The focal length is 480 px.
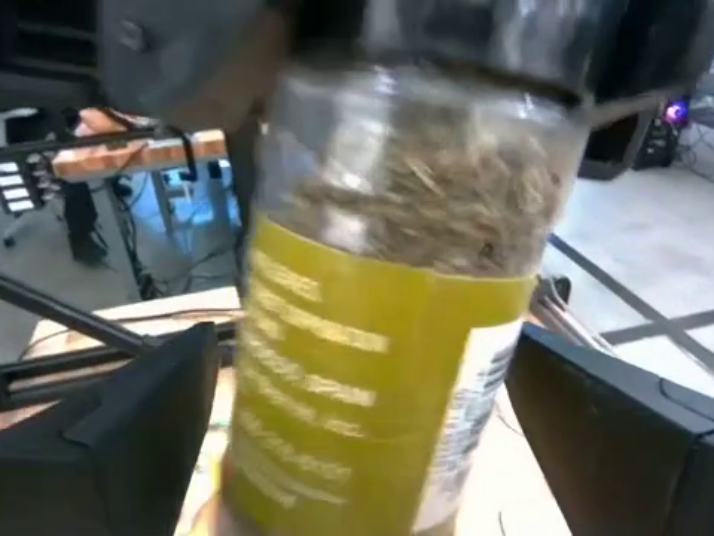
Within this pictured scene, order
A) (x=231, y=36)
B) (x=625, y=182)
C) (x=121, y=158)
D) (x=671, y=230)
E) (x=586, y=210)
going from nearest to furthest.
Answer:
(x=231, y=36), (x=121, y=158), (x=671, y=230), (x=586, y=210), (x=625, y=182)

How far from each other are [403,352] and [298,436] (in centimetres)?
1.9

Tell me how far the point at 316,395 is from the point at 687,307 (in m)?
2.385

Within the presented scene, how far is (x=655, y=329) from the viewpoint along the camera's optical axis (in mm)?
1928

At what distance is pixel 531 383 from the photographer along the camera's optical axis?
0.350 ft

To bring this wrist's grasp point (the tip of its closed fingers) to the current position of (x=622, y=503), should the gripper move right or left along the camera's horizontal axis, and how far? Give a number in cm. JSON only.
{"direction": "right", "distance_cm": 3.9}

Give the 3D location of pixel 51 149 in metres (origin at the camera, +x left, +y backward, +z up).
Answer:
(0.945, -1.424, 0.365)

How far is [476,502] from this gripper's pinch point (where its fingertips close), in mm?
429

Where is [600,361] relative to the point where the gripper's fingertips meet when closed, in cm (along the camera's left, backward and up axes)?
(-4.0, 2.1, 0.1)

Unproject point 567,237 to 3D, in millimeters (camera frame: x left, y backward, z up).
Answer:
(-1070, -2543, 156)

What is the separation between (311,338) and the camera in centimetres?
5.9

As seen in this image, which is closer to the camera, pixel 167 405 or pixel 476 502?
pixel 167 405

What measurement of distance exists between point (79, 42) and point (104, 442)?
0.100 metres

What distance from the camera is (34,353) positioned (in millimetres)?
650

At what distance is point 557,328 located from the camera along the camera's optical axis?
674 millimetres

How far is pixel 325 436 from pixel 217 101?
0.198 feet

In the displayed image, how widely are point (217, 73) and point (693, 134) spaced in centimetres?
387.3

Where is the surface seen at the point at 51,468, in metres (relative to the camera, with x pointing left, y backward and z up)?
(0.034, -0.051, -0.022)

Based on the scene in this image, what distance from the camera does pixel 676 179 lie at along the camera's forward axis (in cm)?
307.6

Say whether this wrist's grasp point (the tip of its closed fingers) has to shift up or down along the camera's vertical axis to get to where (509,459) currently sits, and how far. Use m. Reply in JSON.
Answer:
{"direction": "down", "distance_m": 0.178}

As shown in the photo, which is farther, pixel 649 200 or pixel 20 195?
pixel 649 200

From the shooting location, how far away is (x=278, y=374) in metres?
0.063

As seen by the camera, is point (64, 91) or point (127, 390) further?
point (64, 91)

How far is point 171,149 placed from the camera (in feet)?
4.864

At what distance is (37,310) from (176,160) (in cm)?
107.0

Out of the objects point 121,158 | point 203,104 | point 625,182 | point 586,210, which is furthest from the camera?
point 625,182

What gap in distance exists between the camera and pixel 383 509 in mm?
67
